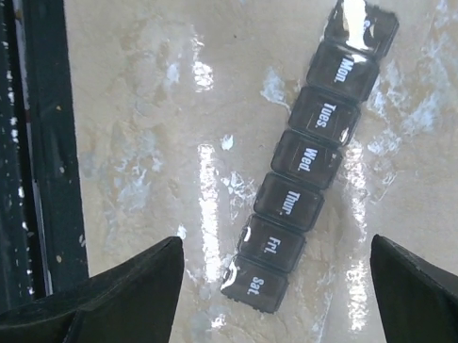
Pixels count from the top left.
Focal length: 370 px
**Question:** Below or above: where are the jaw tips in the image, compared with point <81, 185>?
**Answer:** below

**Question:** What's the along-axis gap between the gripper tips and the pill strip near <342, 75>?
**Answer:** 4.6 in

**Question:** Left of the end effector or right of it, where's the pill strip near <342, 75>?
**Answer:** right

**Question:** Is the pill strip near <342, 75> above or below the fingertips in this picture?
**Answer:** above

